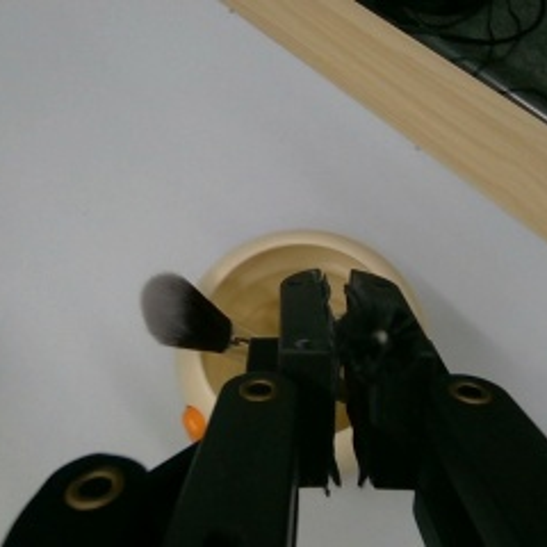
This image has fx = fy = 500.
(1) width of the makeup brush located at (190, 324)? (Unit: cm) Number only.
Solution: 2.0
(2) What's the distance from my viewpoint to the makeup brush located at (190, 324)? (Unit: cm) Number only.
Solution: 16.8
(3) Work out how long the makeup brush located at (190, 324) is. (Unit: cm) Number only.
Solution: 3.7
